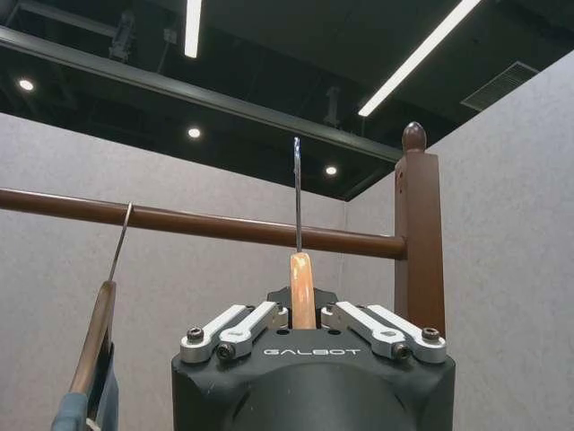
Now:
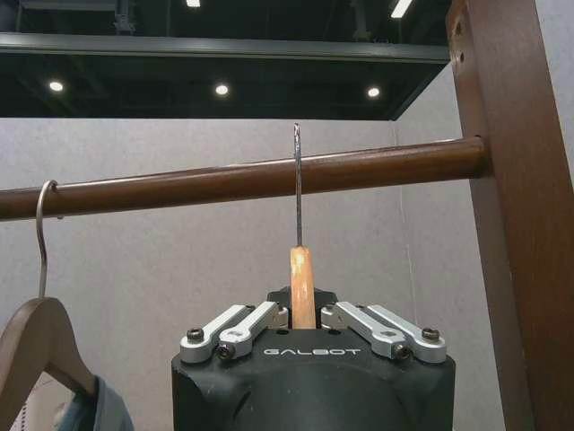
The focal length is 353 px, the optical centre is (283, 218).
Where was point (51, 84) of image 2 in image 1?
[22, 82]
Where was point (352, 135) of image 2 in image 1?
[309, 205]
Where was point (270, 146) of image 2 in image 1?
[235, 198]
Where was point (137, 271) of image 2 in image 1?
[74, 288]
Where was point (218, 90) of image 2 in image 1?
[191, 132]
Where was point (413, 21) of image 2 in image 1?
[375, 122]
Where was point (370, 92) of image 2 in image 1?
[328, 170]
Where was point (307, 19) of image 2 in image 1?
[287, 94]
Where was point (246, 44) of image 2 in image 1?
[229, 101]
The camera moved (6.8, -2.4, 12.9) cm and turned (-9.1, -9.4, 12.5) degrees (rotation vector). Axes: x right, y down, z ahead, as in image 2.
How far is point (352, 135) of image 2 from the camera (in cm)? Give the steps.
Same point in image 1: (309, 205)
Lens distortion: small
With the camera's turn undone = (309, 205) rotated by (9.1, 9.4, -12.5) degrees = (359, 135)
Shift in x = 359 - 352 = 7 px, too small to triangulate
Depth ≈ 192.0 cm
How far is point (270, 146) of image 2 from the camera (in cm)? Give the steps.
Same point in image 1: (235, 198)
Lens distortion: small
With the camera's turn undone = (235, 198) rotated by (9.1, 9.4, -12.5) degrees = (283, 146)
Shift in x = 283 - 270 = 13 px
Pixels from centre = 283 - 283 = 0 px
Depth = (focal length × move right - pixels from centre × move ahead) / shift = (353 × 6.8 - 0 × 12.9) / 13 = (2400.4 - 0) / 13 = 2400.4 / 13 = 184.6 cm
